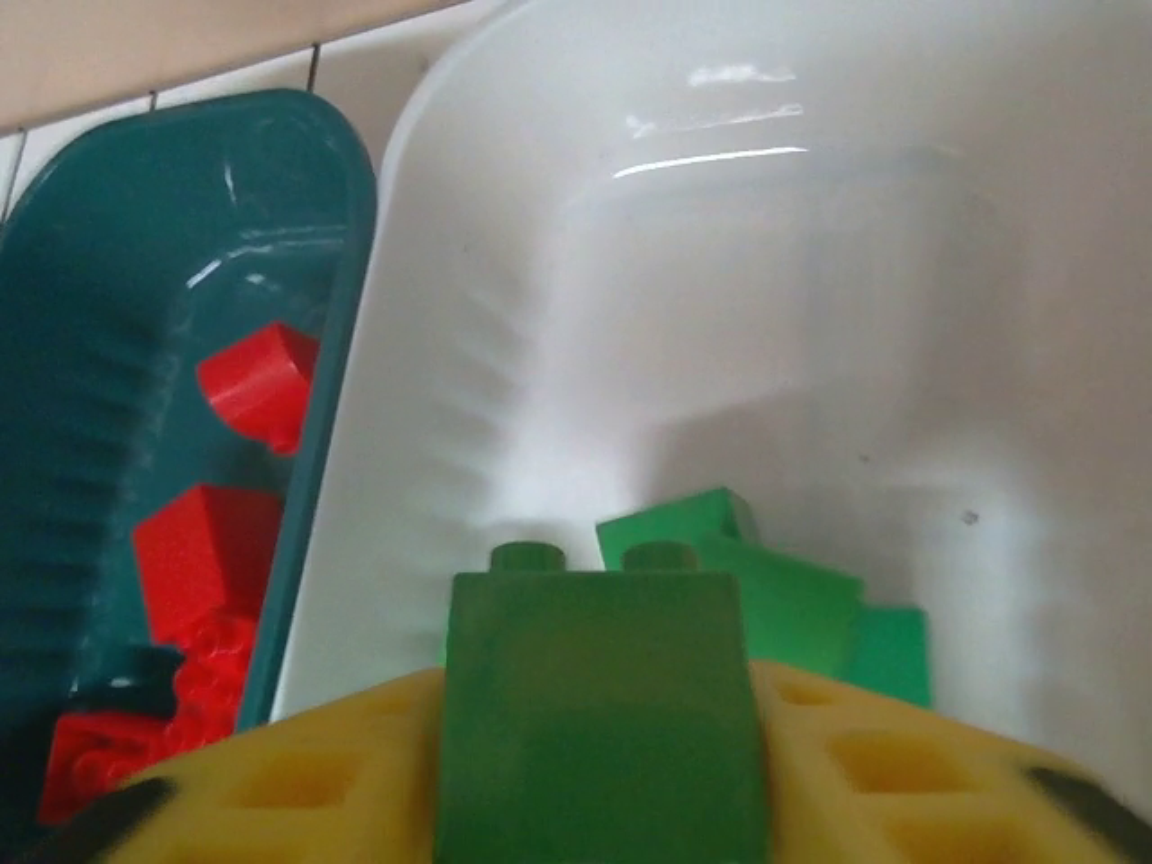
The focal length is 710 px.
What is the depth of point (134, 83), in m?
0.331
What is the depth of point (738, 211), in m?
0.203
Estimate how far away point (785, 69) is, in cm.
17.1
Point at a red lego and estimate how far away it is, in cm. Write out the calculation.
Location: (254, 382)
Edges: (241, 435), (265, 327)
Size in the image = sqrt((265 - 241)^2 + (435 - 327)^2) = 111 px
Actual size ≈ 3.3 cm
Distance from the camera = focal length * actual size / size in the image = 710 * 3.3 / 111 = 21.1 cm
